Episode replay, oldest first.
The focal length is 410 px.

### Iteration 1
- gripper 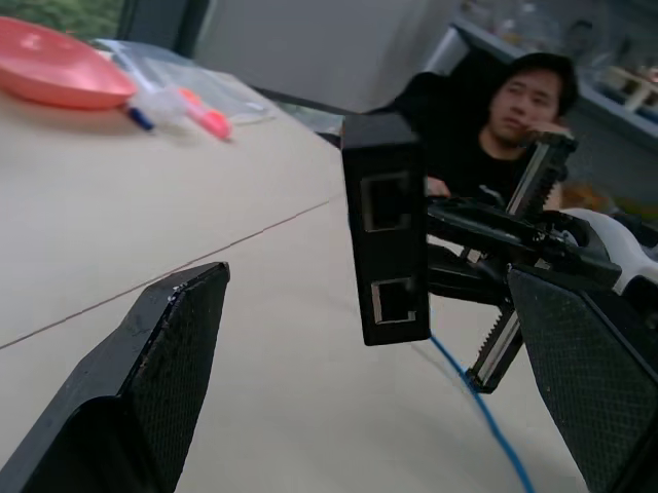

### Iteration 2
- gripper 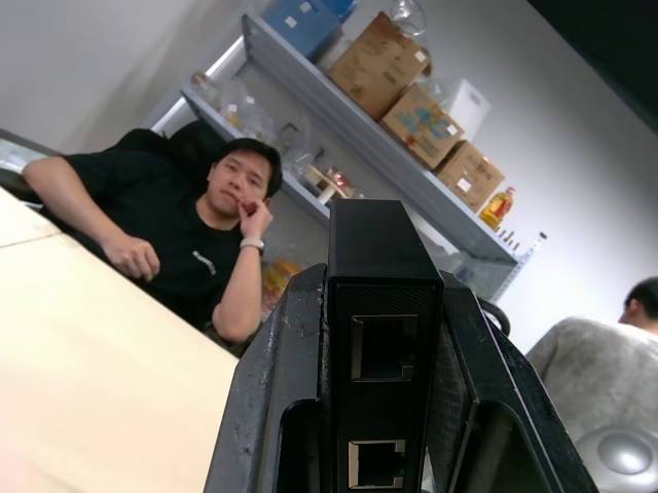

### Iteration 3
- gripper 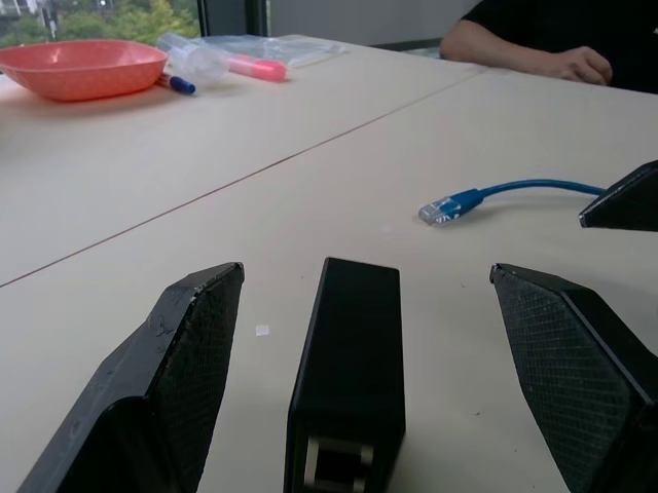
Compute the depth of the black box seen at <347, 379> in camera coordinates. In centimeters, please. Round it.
The camera is 8 cm from the black box seen at <347, 379>.
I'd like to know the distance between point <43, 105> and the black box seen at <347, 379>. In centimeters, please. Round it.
My estimate is 43 cm.
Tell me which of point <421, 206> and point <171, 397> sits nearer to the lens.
Point <171, 397>, by the look of it.
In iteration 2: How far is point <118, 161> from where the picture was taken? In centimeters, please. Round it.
The depth is 99 cm.
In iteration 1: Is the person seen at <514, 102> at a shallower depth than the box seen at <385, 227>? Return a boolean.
false
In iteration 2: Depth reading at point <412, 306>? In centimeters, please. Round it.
Looks like 7 cm.
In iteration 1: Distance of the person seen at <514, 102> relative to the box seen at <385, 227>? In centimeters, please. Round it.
That's roughly 110 cm.
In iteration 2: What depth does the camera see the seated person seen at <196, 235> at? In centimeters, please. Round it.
109 cm.
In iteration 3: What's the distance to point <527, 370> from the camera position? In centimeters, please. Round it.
It's roughly 8 cm from the lens.
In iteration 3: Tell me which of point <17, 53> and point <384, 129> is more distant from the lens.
Point <17, 53> is the more distant one.
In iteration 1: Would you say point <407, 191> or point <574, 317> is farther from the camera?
That's point <407, 191>.
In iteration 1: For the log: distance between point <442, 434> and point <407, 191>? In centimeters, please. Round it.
They're about 24 cm apart.
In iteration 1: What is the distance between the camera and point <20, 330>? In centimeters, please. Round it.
Depth: 19 cm.
